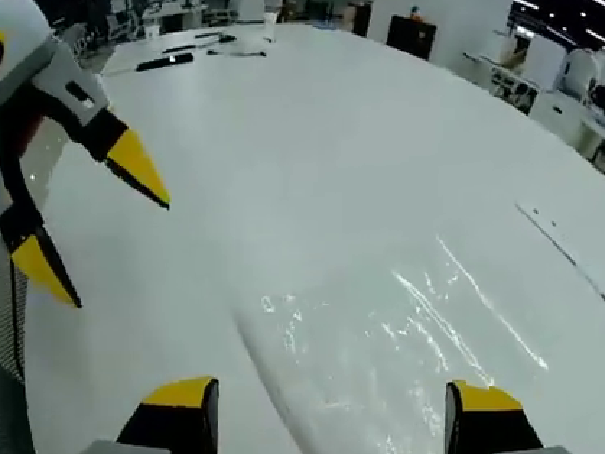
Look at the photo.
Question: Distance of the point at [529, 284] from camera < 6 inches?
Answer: no

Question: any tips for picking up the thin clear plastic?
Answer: pinch an edge gently and lift slowly

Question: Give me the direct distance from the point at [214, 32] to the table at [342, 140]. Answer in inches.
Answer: 43.8

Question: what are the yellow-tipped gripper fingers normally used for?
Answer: they're used for grabbing and holding things.

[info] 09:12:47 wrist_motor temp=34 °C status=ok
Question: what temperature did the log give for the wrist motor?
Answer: the log gave 34 °C for the wrist motor.

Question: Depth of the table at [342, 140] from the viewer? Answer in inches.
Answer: 16.4

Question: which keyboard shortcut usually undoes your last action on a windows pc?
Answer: ctrl + z

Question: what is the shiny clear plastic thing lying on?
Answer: it's lying on the big white table.

